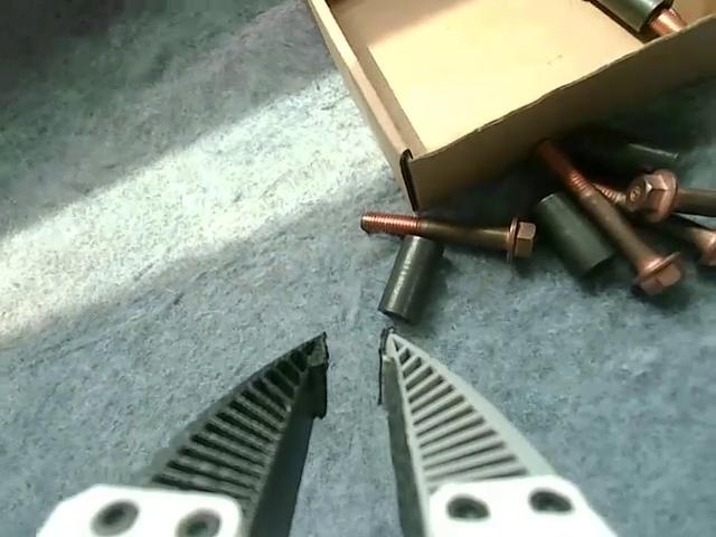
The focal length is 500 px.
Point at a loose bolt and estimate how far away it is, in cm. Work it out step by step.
Pixel: (448, 233)
Edges: (365, 232), (533, 239)
Apparent size = sqrt((533 - 365)^2 + (239 - 232)^2) = 168 px
Physical size ≈ 7.3 cm
Distance = focal length * physical size / apparent size = 500 * 7.3 / 168 = 21.7 cm
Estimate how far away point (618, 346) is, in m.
0.193
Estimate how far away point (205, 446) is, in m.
0.089
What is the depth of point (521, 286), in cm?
20.9
